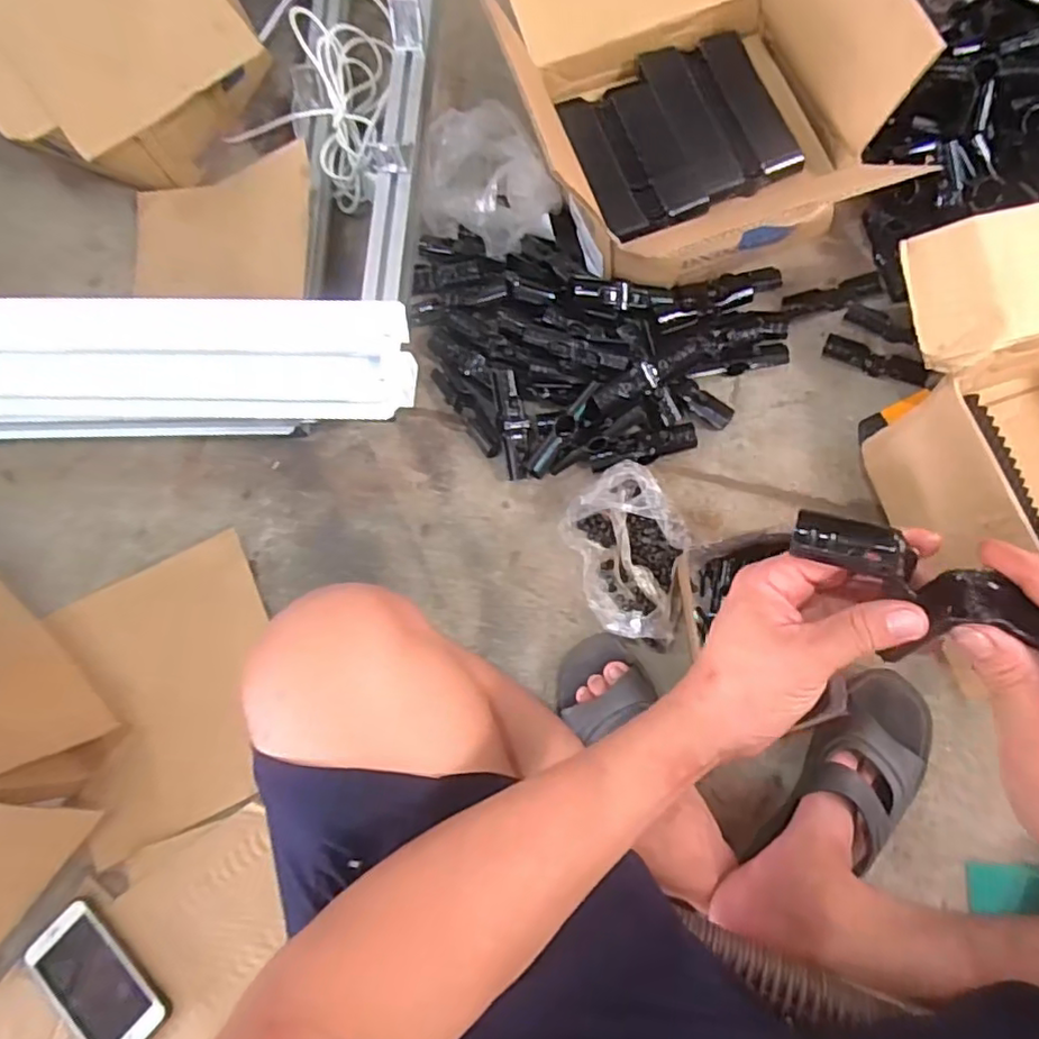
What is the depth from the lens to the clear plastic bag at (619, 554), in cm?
75.4
